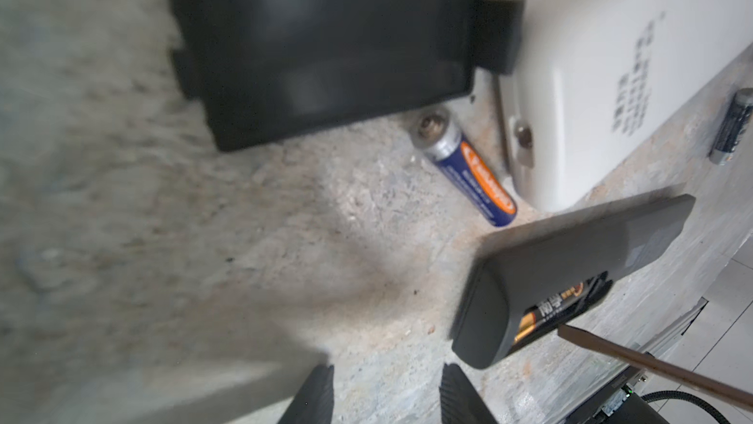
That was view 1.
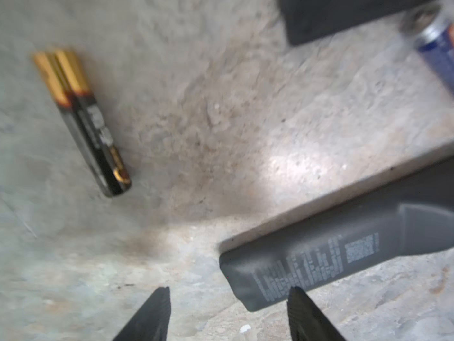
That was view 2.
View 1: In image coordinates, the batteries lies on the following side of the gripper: right.
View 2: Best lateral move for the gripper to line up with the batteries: left.
